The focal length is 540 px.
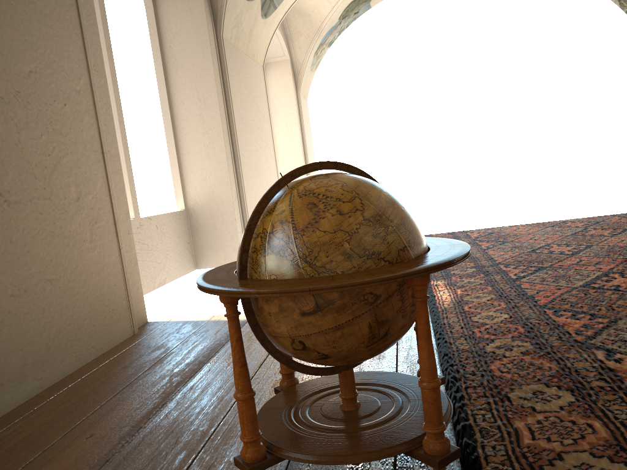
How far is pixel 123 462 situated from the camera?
291cm

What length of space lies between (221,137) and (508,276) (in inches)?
228

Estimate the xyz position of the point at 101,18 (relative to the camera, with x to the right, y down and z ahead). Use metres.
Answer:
(-3.02, -3.26, 7.76)

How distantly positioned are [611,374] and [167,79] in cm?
874

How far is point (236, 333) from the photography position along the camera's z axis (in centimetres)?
228

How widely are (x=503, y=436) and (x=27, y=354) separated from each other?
3.46 meters

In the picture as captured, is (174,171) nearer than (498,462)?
No

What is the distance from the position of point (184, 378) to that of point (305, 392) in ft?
5.08

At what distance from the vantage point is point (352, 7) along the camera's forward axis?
56.2ft

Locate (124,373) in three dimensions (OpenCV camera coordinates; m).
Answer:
(-1.55, 1.05, 4.44)

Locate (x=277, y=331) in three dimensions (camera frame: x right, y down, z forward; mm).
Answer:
(-155, 365, 2312)

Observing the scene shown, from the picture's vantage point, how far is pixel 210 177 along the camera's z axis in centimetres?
988

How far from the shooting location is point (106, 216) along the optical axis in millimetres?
5469

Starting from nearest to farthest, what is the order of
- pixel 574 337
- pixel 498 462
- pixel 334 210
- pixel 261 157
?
pixel 334 210
pixel 498 462
pixel 574 337
pixel 261 157

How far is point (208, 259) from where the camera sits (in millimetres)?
10106

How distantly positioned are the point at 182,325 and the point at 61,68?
2.79m

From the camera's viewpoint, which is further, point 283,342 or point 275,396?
point 275,396

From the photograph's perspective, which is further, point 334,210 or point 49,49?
point 49,49

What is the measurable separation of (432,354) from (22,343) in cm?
333

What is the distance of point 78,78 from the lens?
5.23m

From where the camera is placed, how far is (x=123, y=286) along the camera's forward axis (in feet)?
18.5

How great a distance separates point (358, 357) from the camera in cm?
236

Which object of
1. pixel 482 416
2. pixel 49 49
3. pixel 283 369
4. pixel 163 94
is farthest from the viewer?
pixel 163 94
